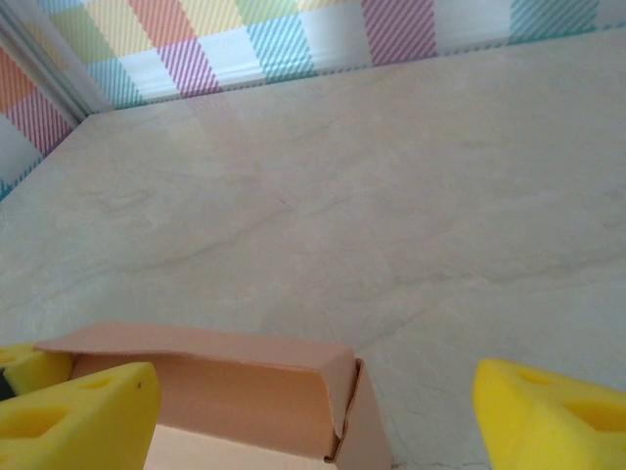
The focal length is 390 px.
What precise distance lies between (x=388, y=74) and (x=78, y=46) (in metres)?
0.551

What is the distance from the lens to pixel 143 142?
1.939ft

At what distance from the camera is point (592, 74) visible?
1.241 feet

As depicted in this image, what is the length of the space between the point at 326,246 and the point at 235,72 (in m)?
0.415

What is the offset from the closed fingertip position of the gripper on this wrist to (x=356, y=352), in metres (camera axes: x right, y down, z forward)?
(0.032, 0.045, 0.172)

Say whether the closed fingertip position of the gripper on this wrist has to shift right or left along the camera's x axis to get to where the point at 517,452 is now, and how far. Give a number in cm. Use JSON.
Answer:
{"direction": "right", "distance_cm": 4.0}

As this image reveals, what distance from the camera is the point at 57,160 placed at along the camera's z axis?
65.1 cm

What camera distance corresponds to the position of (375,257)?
1.029ft

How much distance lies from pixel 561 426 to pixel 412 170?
32.4cm

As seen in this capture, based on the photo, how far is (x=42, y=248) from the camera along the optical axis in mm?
479

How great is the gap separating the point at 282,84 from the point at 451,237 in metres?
0.383

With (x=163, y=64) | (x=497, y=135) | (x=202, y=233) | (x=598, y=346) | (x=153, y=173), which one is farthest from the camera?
(x=163, y=64)

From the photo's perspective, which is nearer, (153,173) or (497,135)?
(497,135)

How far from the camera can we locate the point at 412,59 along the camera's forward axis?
20.64 inches

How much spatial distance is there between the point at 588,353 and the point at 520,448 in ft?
0.633

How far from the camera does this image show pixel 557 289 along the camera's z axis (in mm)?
251

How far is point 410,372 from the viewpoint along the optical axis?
0.245 meters

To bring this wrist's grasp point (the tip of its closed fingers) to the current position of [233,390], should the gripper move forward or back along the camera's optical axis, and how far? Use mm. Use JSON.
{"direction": "forward", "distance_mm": 66}

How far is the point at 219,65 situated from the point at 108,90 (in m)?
0.262

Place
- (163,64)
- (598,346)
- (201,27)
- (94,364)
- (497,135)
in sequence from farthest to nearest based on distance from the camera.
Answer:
(163,64), (201,27), (497,135), (598,346), (94,364)

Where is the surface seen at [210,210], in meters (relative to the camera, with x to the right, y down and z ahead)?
(-0.108, -0.029, 0.424)

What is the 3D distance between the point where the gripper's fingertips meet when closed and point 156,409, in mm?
40

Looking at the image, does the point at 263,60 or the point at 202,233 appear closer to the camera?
the point at 202,233

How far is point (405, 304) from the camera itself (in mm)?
278

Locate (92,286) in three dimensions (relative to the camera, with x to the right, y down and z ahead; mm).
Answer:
(-227, 52, 401)

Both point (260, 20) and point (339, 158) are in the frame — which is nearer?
point (339, 158)

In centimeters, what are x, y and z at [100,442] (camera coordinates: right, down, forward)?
(-3.9, 3.8, 7.1)
